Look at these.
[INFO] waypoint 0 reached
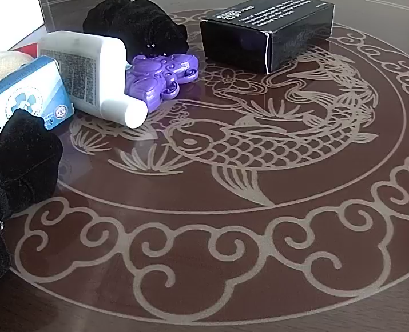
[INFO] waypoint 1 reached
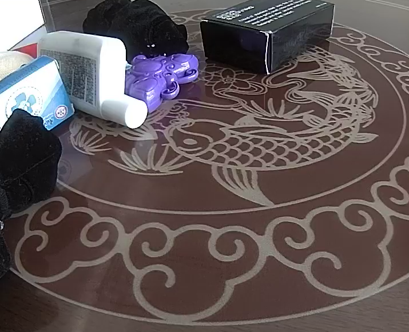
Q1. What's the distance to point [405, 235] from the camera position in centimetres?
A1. approximately 13.2 centimeters

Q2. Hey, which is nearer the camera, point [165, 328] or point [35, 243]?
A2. point [165, 328]

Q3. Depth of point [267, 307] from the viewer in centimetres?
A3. approximately 11.6 centimeters

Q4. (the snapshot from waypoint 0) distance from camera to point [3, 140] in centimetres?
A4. approximately 14.3 centimeters

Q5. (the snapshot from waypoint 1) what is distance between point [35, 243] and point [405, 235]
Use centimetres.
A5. approximately 16.8 centimeters

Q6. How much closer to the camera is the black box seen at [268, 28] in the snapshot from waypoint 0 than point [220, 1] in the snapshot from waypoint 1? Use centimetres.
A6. 17.0 centimeters

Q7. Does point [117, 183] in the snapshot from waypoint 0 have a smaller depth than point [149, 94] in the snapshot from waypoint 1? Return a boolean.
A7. true

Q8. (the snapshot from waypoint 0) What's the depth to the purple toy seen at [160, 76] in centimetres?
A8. approximately 21.2 centimeters

